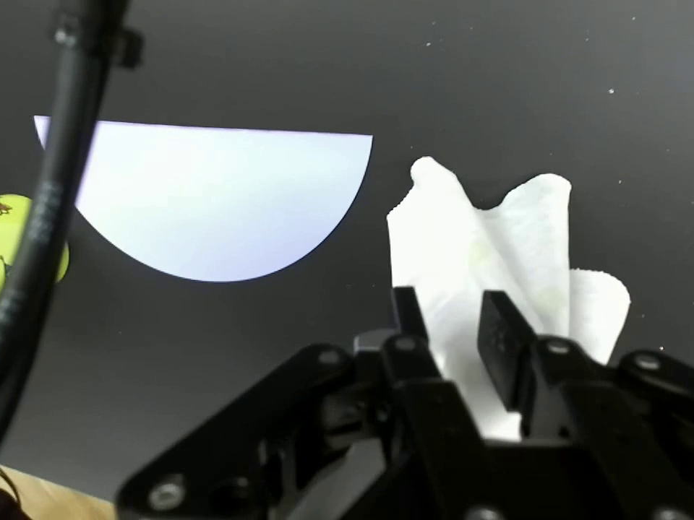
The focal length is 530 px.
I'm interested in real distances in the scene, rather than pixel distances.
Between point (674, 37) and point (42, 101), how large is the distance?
44.2 cm

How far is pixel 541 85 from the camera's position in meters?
0.348

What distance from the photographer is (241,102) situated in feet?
1.254

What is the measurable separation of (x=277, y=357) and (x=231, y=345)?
0.040 m

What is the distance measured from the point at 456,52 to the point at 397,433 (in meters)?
0.306

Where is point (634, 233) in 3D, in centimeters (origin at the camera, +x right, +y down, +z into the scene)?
(20.2, -1.9, 36.9)

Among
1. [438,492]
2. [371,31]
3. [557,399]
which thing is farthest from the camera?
[371,31]

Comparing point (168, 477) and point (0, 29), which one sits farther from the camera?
point (0, 29)

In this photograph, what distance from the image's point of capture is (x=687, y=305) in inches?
14.94

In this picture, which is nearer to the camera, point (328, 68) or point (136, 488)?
point (136, 488)

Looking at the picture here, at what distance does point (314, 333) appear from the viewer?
435 millimetres

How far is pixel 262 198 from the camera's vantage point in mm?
402

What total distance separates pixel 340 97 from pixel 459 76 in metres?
0.082

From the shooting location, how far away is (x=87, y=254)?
1.457 ft

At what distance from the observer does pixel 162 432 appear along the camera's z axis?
0.493 meters

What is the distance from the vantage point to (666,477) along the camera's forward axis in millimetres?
76

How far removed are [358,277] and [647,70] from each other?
0.786 ft

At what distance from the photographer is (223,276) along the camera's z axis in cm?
42.9

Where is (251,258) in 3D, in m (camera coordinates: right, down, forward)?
(-0.075, -0.001, 0.420)

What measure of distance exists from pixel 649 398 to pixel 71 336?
477mm

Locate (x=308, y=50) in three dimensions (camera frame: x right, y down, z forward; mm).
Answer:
(-26, -144, 364)

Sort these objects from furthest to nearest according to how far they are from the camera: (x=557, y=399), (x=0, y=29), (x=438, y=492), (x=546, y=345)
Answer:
(x=0, y=29), (x=546, y=345), (x=557, y=399), (x=438, y=492)

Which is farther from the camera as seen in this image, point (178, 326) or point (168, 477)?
point (178, 326)
